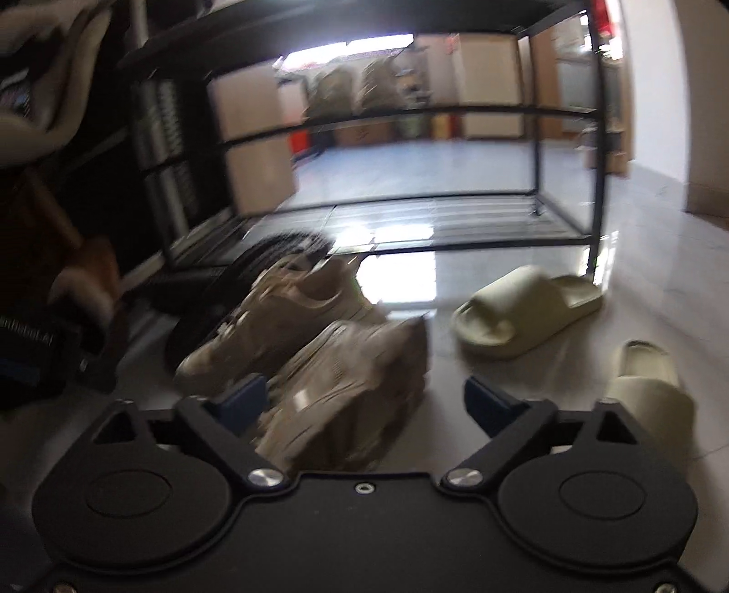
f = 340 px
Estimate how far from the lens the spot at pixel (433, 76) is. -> 102.1 inches
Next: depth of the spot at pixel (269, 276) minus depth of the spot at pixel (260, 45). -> -6.8 inches
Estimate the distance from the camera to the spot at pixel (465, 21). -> 18.3 inches
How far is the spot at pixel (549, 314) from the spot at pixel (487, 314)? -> 3.0 inches
